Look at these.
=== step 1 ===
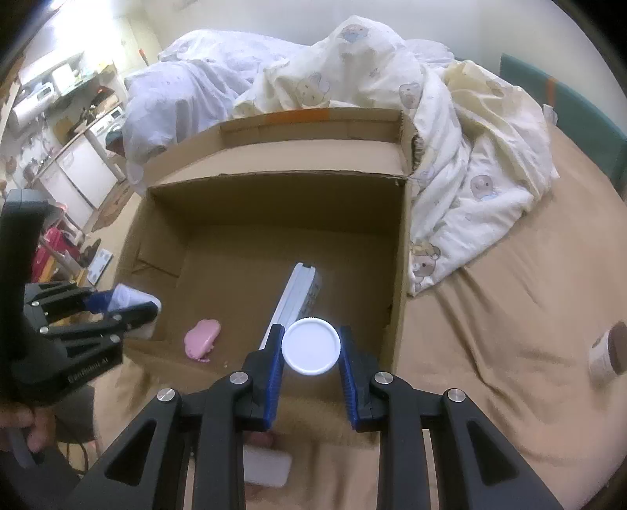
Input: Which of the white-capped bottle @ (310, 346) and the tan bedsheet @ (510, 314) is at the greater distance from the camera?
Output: tan bedsheet
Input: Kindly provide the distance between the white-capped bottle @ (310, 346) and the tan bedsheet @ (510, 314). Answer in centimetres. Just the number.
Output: 24.5
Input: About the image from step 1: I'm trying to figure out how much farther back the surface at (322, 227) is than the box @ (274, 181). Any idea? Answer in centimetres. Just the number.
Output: 7.2
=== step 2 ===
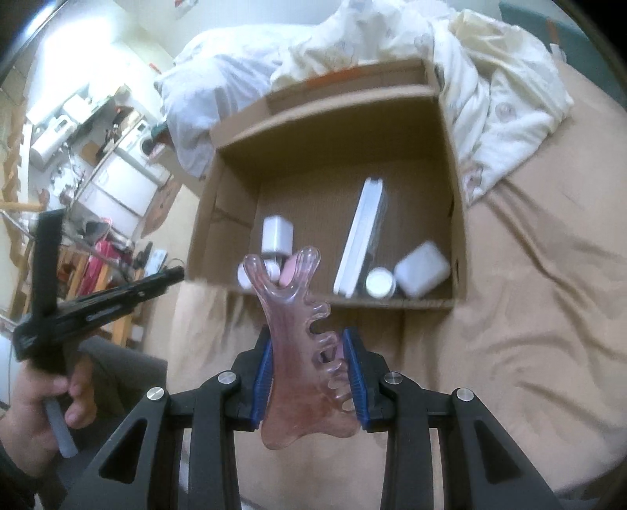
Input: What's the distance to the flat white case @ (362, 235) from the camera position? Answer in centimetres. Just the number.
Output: 22.6
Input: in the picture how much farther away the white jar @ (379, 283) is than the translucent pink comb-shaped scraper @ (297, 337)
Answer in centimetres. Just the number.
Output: 8.7
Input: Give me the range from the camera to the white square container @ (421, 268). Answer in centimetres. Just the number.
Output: 21.5
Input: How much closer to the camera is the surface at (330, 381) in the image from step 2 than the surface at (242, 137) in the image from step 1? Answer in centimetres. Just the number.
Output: 21.8
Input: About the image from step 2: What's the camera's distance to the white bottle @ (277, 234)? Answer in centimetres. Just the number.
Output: 28.2
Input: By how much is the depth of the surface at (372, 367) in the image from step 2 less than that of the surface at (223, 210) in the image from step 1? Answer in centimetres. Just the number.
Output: 16.9
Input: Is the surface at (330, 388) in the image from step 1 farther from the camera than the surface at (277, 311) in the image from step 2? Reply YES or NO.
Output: YES
